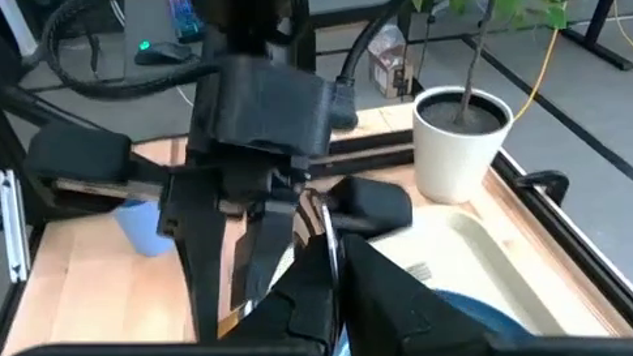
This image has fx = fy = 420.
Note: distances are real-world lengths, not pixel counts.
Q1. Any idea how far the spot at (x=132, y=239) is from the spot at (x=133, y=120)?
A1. roughly 2034 mm

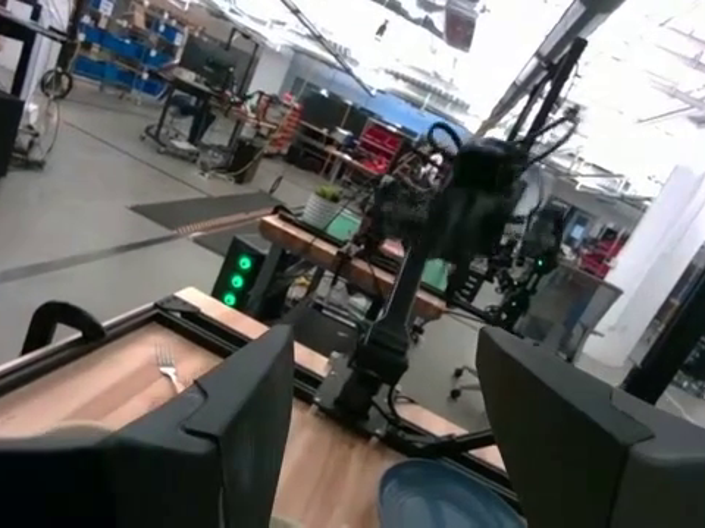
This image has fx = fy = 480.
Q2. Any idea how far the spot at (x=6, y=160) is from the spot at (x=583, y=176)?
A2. roughly 5365 mm

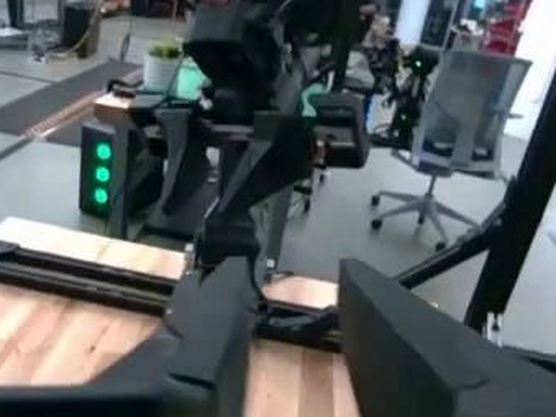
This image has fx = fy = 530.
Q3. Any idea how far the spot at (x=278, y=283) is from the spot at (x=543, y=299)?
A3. roughly 2401 mm

